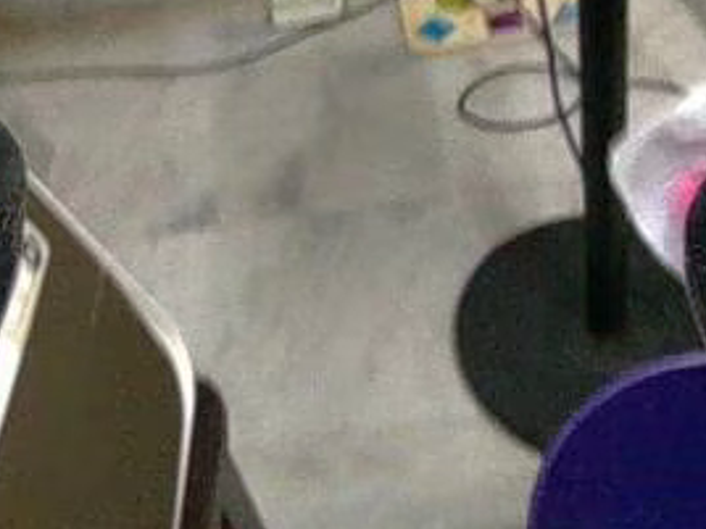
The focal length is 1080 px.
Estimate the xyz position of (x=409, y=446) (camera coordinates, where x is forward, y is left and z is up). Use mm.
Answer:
(1033, -50, -166)

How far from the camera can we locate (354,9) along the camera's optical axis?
1438 mm

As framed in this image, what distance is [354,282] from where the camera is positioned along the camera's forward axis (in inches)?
45.47

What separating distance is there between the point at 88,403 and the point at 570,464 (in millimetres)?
397

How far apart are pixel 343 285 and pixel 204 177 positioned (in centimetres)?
24.2

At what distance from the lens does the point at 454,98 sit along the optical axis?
1310 millimetres

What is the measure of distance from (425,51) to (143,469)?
3.306 ft

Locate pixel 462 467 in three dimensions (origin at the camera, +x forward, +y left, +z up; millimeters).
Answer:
(1014, -96, -181)

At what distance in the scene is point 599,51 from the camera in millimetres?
816

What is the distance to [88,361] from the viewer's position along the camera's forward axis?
420 millimetres

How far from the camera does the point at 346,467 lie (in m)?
1.03

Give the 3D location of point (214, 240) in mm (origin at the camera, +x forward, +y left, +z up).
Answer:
(1216, 158, 27)

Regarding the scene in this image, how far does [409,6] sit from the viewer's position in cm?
142.7

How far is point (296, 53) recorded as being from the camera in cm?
139.8

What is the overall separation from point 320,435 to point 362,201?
295mm

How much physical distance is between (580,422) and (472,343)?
0.36 meters

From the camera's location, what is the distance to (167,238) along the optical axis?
1227mm

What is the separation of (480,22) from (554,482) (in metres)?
0.82
